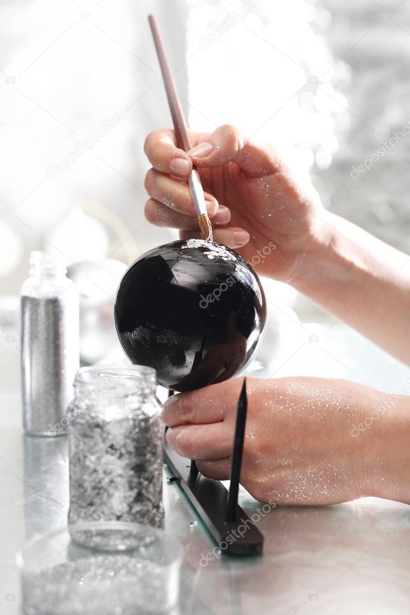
nearer to lens (the black glossy ornament seen at (190,313) / the clear bottle seen at (48,345)): the black glossy ornament
camera depth of the white blurred ornament seen at (97,306): 35.6 inches
the paintbrush seen at (181,131)/the black metal rod seen at (237,453) closer to camera: the black metal rod
pixel (94,336) observed depth: 35.4 inches
farther one between pixel (61,290) and pixel (10,320): pixel (10,320)
estimated depth of pixel (195,348): 23.9 inches
